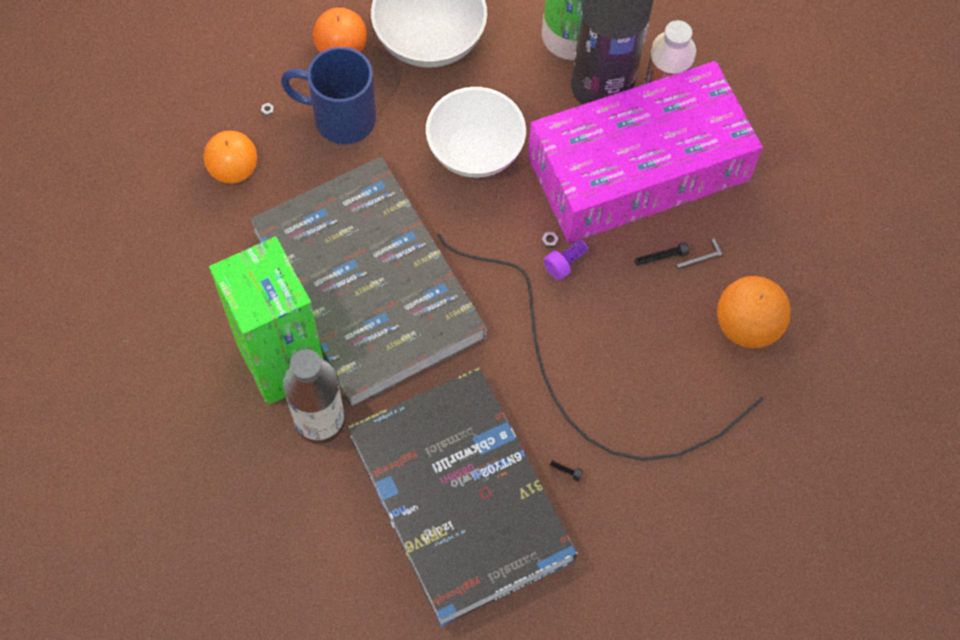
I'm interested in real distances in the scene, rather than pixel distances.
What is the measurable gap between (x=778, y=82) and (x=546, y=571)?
66.8 centimetres

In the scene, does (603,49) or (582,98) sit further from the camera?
(582,98)

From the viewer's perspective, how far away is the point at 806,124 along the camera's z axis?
1.681 m

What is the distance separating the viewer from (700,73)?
1615 millimetres

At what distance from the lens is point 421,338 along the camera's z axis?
1525 millimetres

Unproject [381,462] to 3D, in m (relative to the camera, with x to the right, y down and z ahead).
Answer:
(-0.102, 0.148, 1.465)

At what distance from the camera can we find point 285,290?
135.9cm

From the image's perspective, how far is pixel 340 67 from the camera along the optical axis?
163.2 centimetres

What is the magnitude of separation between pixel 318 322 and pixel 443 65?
360 mm

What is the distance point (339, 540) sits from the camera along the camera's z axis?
1468 mm

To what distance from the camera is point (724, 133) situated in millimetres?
1584

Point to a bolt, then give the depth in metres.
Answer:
(563, 260), 1.569 metres

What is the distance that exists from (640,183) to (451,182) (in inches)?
8.91

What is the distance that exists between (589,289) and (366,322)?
0.256 m

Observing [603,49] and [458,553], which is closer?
[458,553]

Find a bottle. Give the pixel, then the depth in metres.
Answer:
(314, 397), 1.395 metres

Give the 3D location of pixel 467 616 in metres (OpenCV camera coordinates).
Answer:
(-0.013, 0.303, 1.440)

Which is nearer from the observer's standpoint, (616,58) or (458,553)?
(458,553)

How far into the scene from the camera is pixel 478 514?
144.6 centimetres
